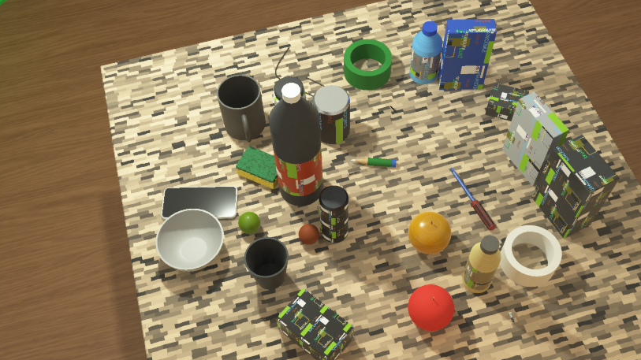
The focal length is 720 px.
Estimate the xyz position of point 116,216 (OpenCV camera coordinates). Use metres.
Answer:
(-0.629, 0.112, 2.227)

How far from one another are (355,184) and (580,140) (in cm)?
43.1

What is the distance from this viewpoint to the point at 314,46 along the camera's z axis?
5.378ft

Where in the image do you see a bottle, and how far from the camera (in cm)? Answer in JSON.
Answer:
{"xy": [426, 54], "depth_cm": 149.0}

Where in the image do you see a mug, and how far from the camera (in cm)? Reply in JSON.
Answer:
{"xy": [240, 97], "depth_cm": 152.1}

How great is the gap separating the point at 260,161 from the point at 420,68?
0.396 m

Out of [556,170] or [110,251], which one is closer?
[556,170]

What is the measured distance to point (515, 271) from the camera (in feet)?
4.255

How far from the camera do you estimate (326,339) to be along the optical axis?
1.220 metres

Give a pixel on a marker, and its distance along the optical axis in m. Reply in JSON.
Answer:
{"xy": [377, 161], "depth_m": 1.455}

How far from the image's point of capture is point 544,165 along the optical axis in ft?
4.497

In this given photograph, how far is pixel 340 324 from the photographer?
4.044 ft

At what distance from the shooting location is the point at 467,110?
60.32 inches

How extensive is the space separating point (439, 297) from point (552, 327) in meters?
0.219

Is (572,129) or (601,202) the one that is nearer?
(601,202)

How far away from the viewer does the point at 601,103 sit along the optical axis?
2388 millimetres

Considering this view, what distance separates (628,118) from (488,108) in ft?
3.525

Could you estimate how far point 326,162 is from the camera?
147.6cm

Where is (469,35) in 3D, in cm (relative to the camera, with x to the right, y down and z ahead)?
(29.1, -28.4, 141.4)

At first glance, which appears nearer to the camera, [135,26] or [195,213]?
[195,213]
